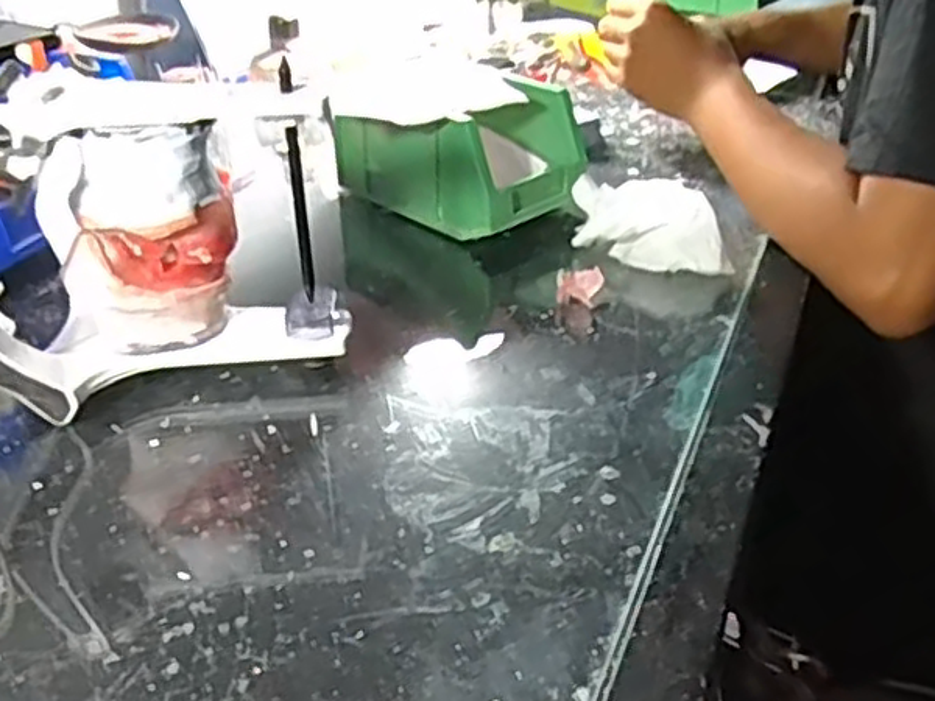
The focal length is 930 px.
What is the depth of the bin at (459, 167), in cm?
67.0
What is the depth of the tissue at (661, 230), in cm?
60.9
